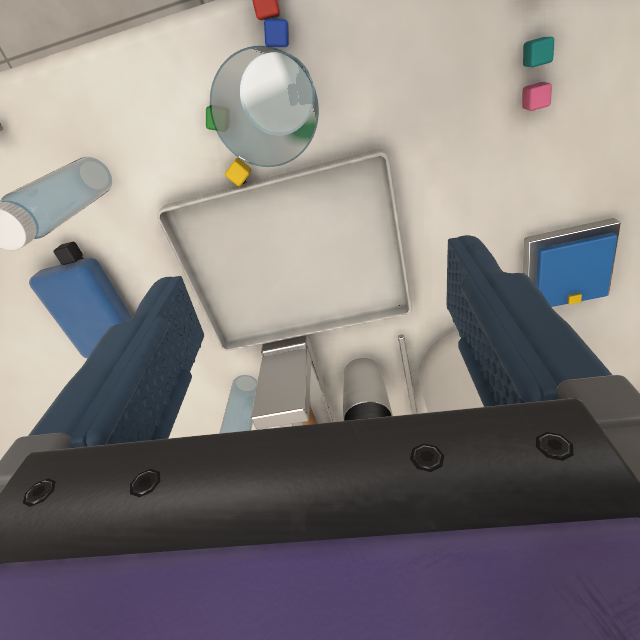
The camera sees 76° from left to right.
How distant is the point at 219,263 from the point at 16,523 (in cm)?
50.5

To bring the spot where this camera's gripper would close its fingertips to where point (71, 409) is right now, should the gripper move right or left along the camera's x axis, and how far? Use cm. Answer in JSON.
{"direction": "left", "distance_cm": 5.6}

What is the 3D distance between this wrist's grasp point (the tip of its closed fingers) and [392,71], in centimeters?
37.6

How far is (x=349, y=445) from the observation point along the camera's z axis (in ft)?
0.21

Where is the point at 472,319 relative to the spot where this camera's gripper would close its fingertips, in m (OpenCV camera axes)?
(0.046, 0.011, -0.033)

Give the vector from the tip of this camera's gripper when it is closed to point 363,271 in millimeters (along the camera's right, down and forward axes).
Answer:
(60, -54, 400)

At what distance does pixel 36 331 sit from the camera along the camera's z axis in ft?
2.02

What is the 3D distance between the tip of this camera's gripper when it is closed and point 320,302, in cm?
42.8

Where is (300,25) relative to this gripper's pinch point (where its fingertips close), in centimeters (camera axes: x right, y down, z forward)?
(-1.8, -28.0, 25.2)

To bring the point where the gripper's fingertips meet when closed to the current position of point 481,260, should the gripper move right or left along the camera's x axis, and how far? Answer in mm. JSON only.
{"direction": "right", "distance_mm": 50}

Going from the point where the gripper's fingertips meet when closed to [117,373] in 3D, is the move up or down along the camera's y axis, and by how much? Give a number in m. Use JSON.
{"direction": "down", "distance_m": 0.025}

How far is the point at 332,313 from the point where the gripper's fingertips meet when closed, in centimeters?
43.9

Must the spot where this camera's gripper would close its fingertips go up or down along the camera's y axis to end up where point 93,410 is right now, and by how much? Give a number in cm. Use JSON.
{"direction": "down", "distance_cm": 3.2}

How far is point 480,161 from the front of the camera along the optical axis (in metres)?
0.48

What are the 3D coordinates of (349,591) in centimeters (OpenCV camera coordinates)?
(0.3, 3.1, 4.6)

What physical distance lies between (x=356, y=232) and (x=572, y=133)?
263mm

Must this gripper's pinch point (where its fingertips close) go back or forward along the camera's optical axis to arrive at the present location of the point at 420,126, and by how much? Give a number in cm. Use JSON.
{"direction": "forward", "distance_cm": 30.3}

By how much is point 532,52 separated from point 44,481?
1.658ft

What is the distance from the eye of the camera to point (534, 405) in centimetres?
6.4

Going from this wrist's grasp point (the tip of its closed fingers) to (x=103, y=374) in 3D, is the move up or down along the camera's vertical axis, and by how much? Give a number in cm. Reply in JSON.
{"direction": "down", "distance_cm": 2.5}
